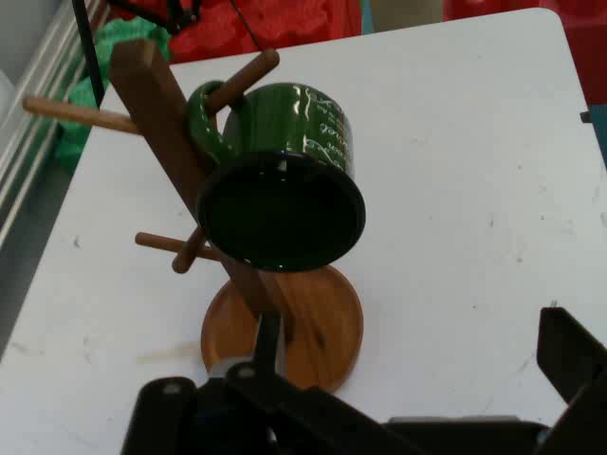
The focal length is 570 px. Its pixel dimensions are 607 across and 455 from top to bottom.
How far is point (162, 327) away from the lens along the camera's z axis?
55.7 cm

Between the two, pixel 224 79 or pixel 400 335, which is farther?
pixel 224 79

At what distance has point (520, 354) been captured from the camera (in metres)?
0.46

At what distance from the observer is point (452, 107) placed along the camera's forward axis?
2.107 ft

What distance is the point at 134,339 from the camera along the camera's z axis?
0.56 metres

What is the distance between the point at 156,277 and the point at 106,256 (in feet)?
0.24

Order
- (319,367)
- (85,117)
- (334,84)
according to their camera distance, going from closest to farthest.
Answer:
(85,117), (319,367), (334,84)

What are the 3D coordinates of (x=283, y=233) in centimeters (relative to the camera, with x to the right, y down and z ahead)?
(-1.2, 0.4, 33.0)

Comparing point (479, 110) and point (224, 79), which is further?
point (224, 79)

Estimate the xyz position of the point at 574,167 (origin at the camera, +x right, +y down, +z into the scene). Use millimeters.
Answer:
(261, -58, 559)

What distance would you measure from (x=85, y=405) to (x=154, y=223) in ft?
0.68

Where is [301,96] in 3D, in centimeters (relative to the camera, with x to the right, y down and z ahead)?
(-0.2, -7.4, 32.3)

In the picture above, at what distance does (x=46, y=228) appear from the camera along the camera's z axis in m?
0.92

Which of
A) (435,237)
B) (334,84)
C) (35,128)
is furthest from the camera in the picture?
(35,128)

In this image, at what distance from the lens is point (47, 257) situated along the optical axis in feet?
2.12

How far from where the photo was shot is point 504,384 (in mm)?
452

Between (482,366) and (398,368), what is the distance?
66mm

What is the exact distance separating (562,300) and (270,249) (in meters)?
0.28

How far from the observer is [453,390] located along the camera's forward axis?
1.504 feet

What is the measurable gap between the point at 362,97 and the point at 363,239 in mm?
208

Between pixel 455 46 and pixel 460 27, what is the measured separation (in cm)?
3.7

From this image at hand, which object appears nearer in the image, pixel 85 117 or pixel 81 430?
pixel 85 117

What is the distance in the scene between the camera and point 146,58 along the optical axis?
26.6 cm
